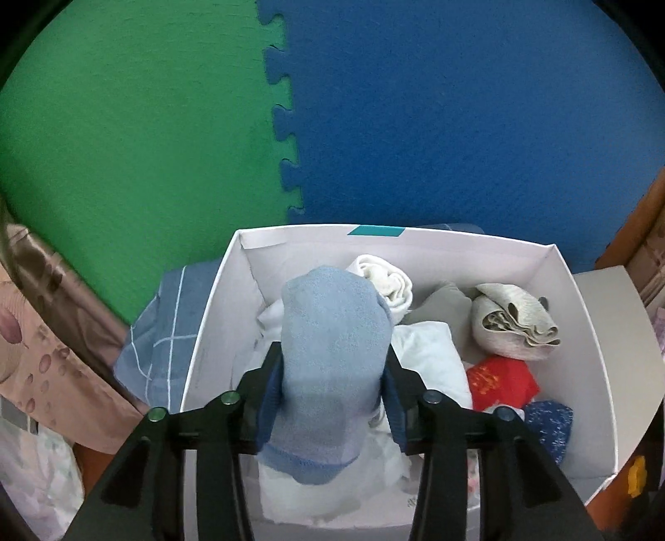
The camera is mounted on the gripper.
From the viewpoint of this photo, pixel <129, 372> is 35.2 cm away.
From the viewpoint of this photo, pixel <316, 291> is 10.5 cm away.
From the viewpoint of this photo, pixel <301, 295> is 10.5 cm away.
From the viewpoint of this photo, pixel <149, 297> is 41.8 cm away.
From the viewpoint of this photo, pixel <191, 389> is 11.5 cm away.
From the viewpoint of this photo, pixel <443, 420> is 6.4 cm away.
